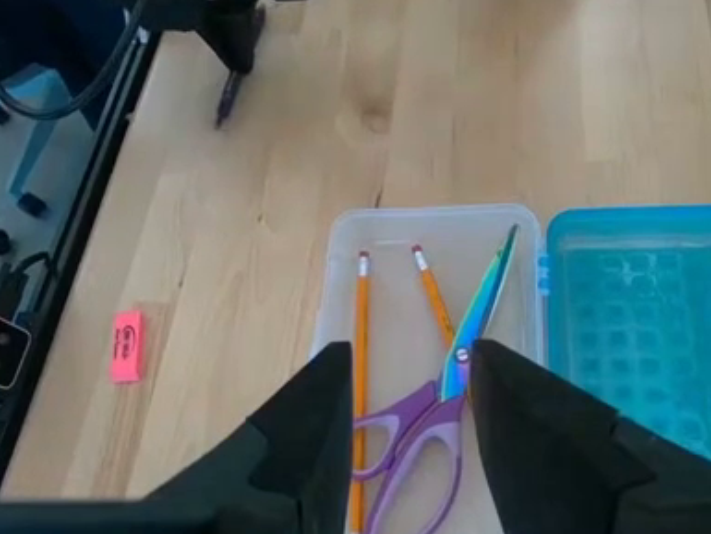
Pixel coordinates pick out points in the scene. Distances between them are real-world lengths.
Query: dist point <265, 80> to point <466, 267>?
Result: Somewhere around 24.9 cm.
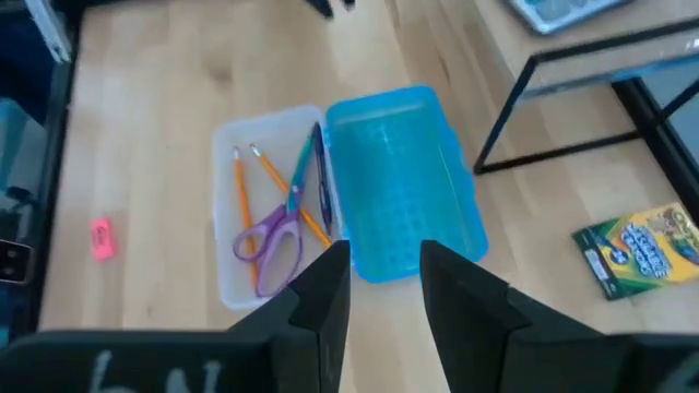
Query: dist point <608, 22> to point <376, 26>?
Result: Somewhere around 29.7 cm.
